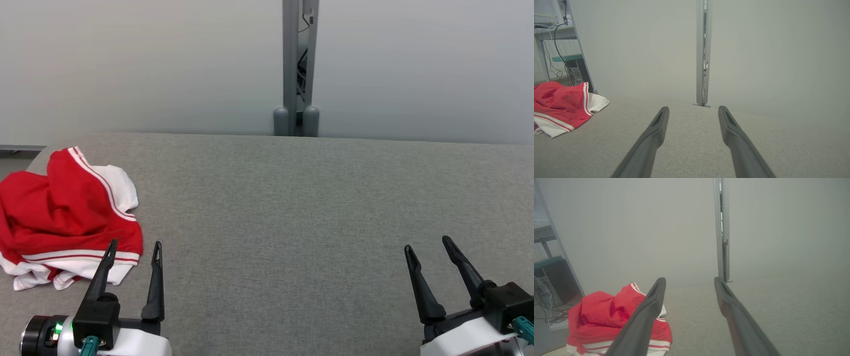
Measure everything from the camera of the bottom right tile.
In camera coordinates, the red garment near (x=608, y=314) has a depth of 23.4 centimetres.
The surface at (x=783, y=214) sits 64.4 centimetres from the camera.
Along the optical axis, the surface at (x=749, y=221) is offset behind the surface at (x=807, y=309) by 38.8 centimetres.
